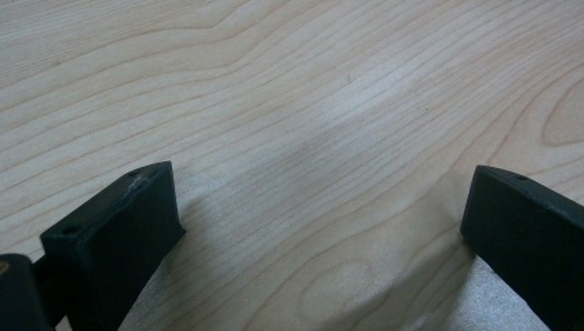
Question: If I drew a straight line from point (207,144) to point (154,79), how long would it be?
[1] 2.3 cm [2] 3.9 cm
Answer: 2

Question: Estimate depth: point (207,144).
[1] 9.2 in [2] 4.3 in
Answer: 2

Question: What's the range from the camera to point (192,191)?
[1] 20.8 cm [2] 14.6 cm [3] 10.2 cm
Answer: 3

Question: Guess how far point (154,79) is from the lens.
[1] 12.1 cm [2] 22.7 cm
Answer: 1

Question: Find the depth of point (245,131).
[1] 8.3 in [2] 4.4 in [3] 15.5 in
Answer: 2

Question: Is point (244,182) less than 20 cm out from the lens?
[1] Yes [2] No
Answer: 1

